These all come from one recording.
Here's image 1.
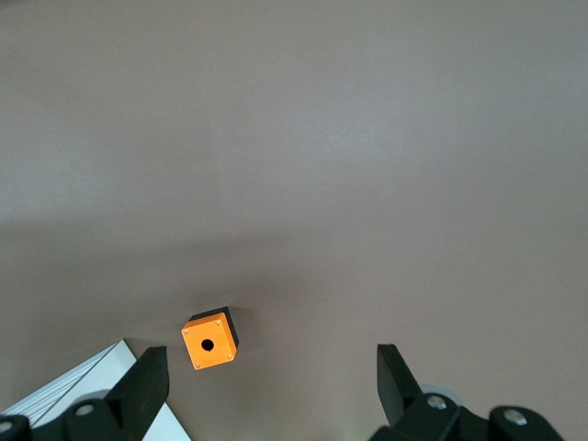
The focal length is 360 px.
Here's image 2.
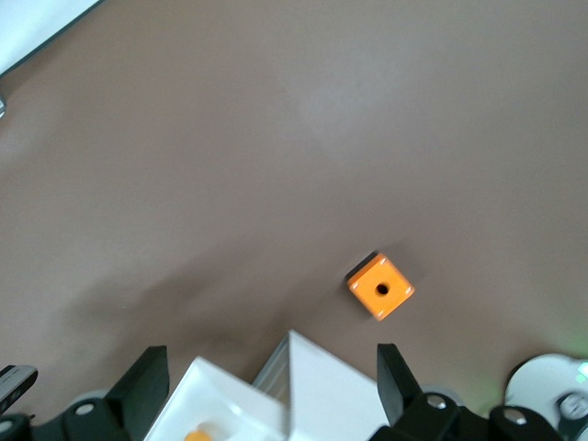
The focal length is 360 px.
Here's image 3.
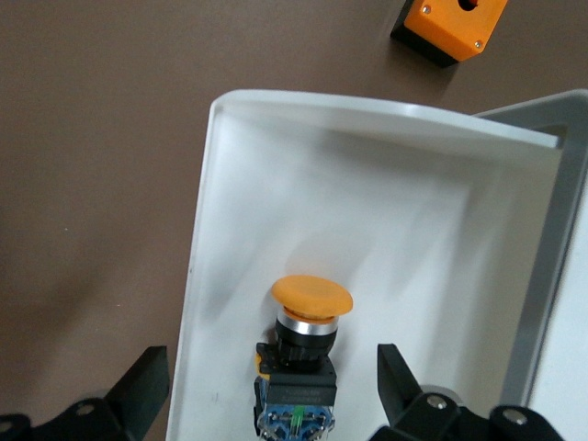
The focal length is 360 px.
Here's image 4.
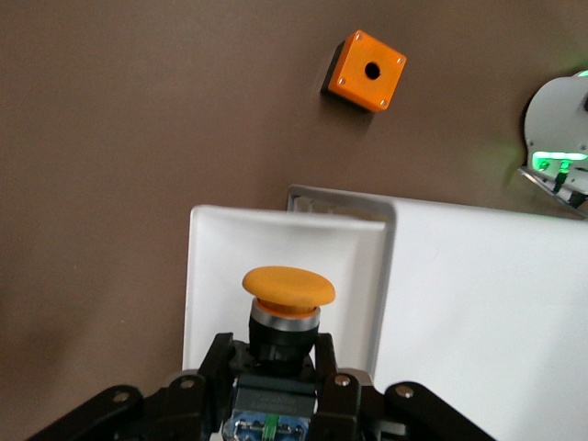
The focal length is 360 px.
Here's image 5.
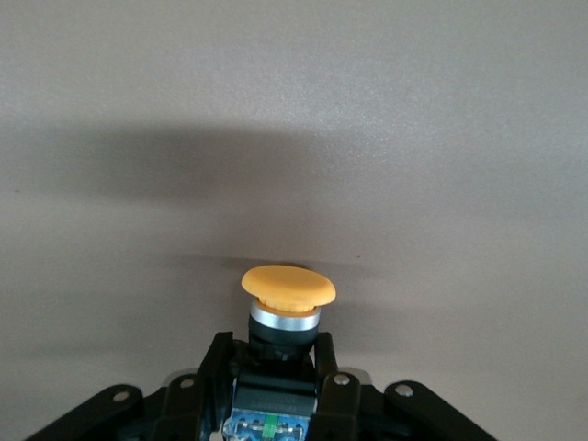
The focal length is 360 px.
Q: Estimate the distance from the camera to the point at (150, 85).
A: Close to 5.7 inches.
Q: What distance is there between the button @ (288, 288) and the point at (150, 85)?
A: Somewhere around 3.9 inches.
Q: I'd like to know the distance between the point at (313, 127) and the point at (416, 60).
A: Estimated: 2.0 inches.
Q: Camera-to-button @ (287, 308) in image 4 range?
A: It's about 5.5 inches away.
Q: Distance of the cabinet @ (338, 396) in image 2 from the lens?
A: Depth: 20.0 inches.
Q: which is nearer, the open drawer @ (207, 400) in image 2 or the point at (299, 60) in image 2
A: That would be the open drawer @ (207, 400) in image 2.
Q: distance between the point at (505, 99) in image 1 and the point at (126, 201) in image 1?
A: It's about 27.1 inches.
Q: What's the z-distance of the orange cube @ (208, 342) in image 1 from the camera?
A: Its depth is about 24.4 inches.
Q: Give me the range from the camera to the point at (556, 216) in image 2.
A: Maybe 24.3 inches.
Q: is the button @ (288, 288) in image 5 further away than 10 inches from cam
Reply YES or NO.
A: NO
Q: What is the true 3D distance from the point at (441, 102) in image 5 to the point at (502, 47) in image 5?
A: Estimated: 1.3 inches.
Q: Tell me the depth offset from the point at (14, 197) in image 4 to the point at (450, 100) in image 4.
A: Approximately 5.1 inches.
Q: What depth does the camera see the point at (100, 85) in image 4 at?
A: It's about 16.8 inches away.
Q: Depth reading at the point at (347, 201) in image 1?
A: 24.9 inches, roughly.
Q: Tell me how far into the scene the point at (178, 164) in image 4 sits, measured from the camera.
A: About 18.4 inches.
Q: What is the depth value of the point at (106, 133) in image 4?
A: Its depth is about 17.3 inches.
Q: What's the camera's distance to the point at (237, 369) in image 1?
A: Roughly 26.7 inches.
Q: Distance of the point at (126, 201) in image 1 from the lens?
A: Roughly 25.2 inches from the viewpoint.
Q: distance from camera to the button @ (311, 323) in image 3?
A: Roughly 6.7 inches from the viewpoint.
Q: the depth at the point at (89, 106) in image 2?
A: About 23.6 inches from the camera.
